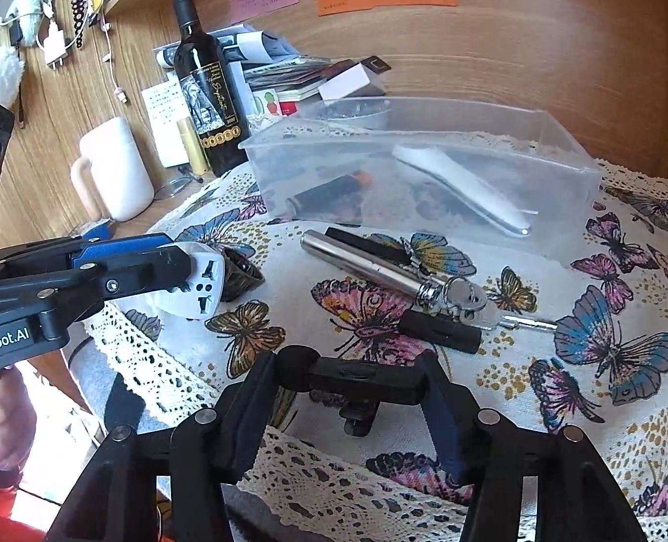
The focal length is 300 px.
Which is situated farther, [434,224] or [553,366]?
[434,224]

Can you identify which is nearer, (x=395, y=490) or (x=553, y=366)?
(x=395, y=490)

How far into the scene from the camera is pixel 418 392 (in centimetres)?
9.5

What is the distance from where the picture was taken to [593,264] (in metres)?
0.16

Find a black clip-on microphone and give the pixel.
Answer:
[353, 376]

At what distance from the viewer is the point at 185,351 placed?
6.53 inches

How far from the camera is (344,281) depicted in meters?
0.19

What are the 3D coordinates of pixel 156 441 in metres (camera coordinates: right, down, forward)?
(-0.051, 0.047, 0.065)

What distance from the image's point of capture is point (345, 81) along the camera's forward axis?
0.34 metres

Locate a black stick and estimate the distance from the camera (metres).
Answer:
[441,329], 0.145 metres

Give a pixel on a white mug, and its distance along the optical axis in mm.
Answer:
(119, 168), 332 mm

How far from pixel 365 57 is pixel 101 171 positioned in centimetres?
41.9

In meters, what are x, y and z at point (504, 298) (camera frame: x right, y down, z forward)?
(0.101, 0.015, 0.159)

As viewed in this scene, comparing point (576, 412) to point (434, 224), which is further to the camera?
point (434, 224)

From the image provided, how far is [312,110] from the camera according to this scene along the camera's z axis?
30.2cm

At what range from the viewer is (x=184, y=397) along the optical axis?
0.462 feet

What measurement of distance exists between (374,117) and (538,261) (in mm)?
252

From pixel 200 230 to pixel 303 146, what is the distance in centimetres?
14.0

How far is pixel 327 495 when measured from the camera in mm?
97
